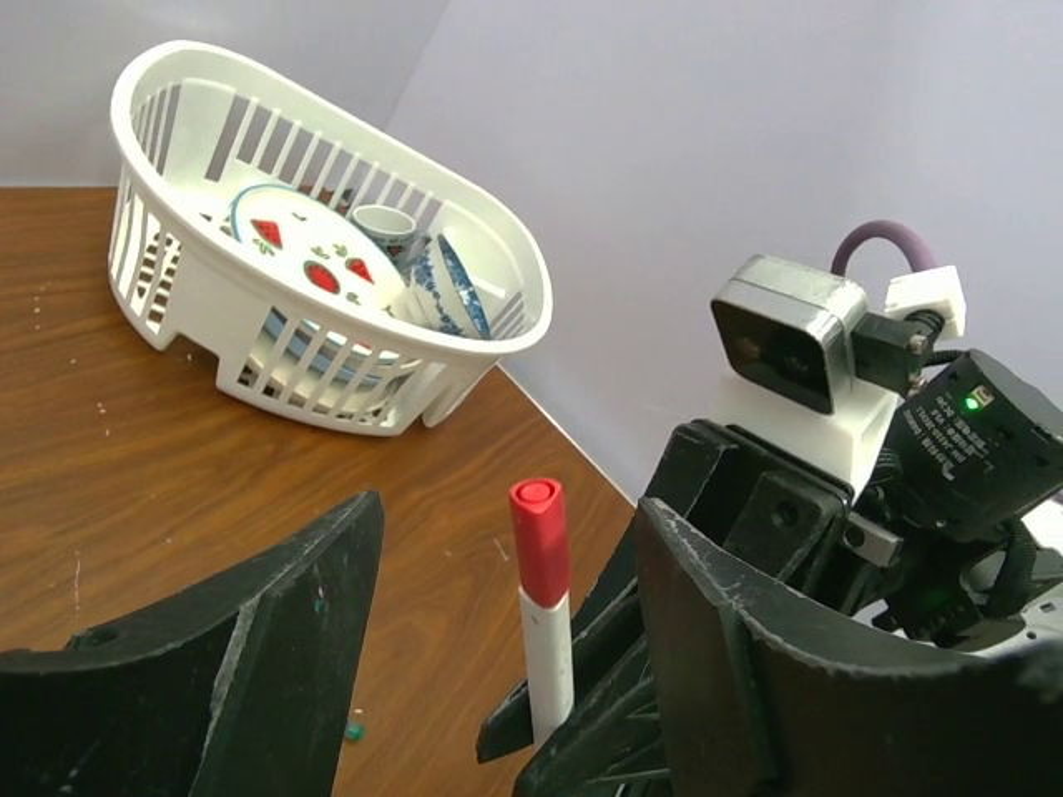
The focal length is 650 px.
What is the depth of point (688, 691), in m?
0.096
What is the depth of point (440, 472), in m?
0.645
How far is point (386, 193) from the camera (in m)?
0.728
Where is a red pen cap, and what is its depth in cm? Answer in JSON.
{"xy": [537, 498], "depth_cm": 14.6}
